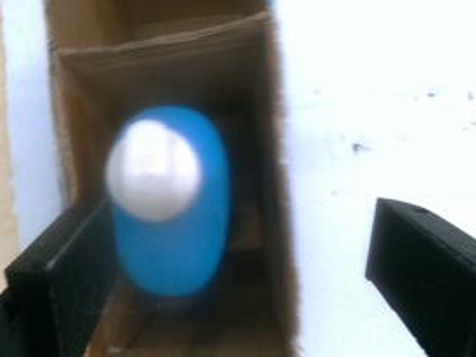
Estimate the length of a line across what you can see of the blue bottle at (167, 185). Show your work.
Physical size: about 8.1 cm
Edges: (164, 106), (172, 295)
Apparent size = sqrt((172 - 164)^2 + (295 - 106)^2) = 189 px
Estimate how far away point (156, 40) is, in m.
0.160
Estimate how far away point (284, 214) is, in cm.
15.5
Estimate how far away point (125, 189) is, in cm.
12.7
